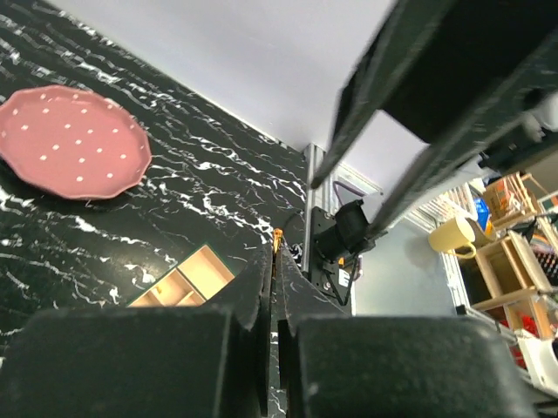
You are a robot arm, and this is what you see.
(1) How far away from the viewer does the spot at (513, 91) sit? Reply in plain English.
Solution: It's about 13.2cm away.
(2) Estimate the depth separation of the spot at (228, 172) relative to the spot at (204, 284). Reply in plain English.
Solution: Around 15.9cm deeper.
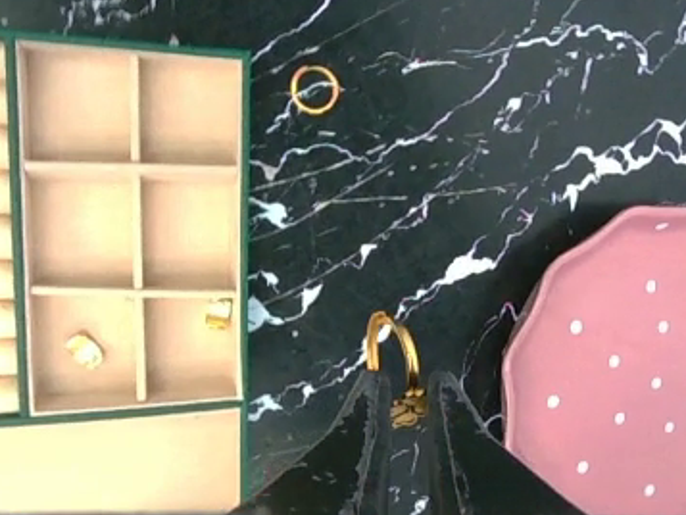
(3) How far away from the viewer does the spot at (485, 268) sit? Reply in plain English.
Solution: It's about 37.8cm away.
(4) Estimate the depth separation of the spot at (439, 362) relative to the spot at (35, 268). Reply in plain English.
Solution: Around 6.5cm deeper.
